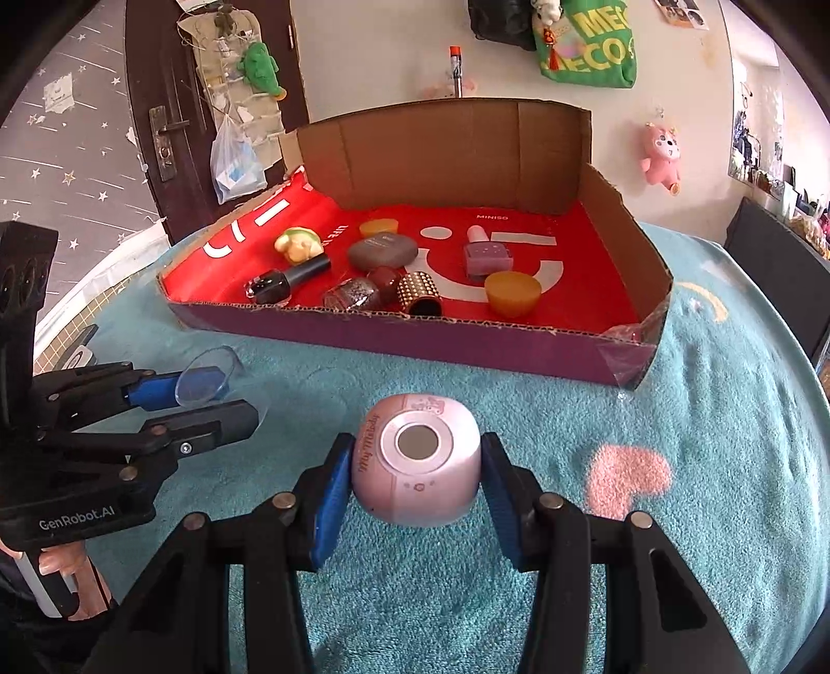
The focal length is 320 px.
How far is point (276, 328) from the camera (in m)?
0.193
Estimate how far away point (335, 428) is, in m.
0.156
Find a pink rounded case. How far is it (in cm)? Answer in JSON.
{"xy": [416, 462], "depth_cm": 9.8}
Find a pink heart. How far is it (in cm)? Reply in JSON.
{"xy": [623, 471], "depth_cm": 11.8}
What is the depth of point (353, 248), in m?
0.250
